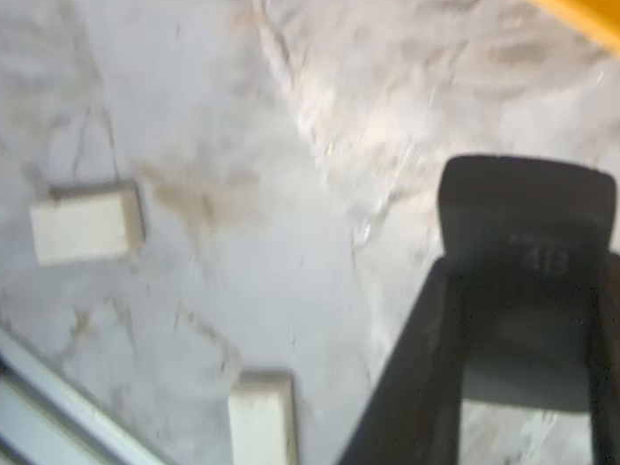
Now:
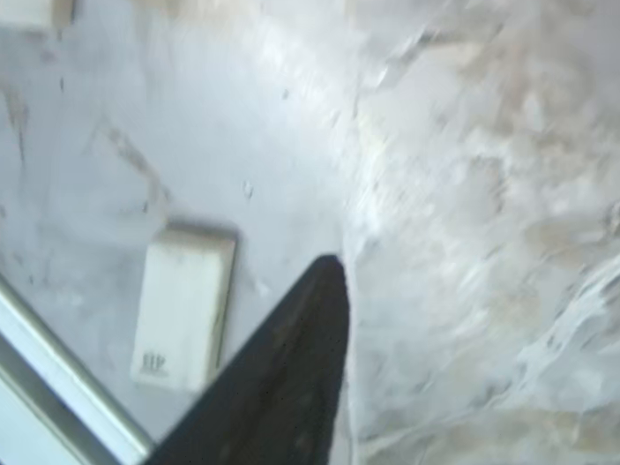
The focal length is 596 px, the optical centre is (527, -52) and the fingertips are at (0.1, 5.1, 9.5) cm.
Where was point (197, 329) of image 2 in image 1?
[274, 453]
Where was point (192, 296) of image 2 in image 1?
[265, 428]
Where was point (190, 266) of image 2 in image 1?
[259, 406]
